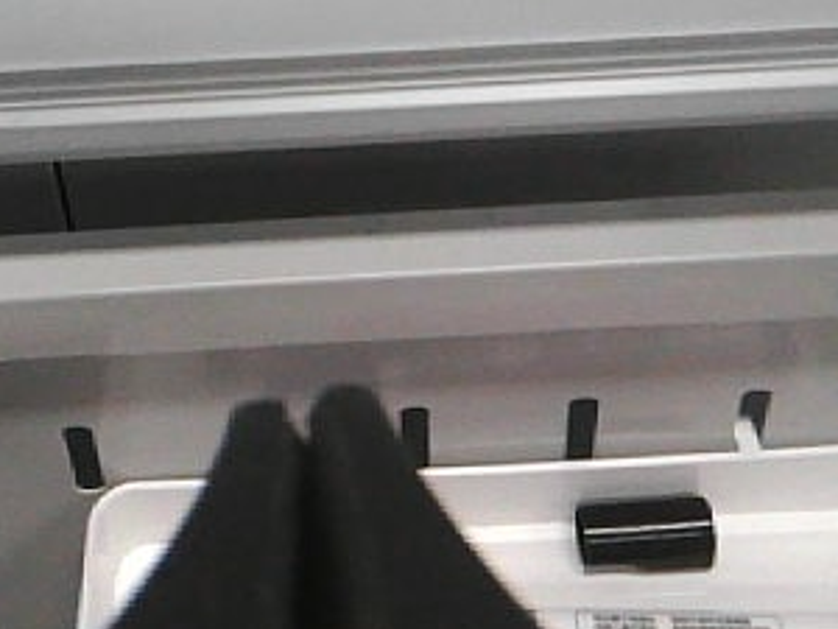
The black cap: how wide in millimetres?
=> It measures about 18 mm.
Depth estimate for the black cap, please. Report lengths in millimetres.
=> Close to 327 mm.
